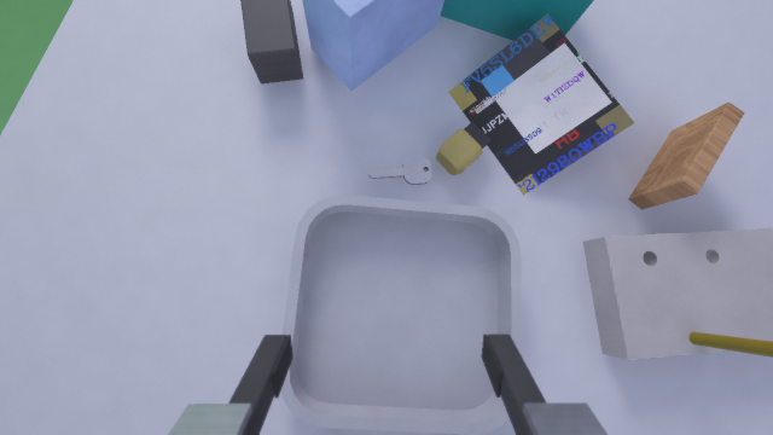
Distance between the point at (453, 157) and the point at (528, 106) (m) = 0.071
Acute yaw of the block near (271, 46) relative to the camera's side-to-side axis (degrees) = 79
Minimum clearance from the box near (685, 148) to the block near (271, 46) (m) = 0.263
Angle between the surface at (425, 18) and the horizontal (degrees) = 90
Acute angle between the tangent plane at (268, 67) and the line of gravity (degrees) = 0
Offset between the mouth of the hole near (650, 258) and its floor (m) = 0.008
